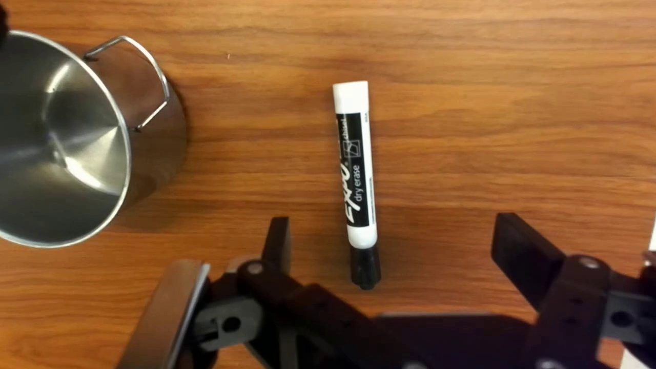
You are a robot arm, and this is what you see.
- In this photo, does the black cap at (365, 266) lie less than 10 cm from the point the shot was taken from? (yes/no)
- no
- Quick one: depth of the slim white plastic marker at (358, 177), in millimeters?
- approximately 219 mm
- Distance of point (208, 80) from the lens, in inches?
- approximately 9 in
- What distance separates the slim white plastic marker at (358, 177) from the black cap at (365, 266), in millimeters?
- approximately 61 mm
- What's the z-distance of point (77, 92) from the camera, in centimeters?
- approximately 23 cm
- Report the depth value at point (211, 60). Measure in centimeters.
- approximately 22 cm
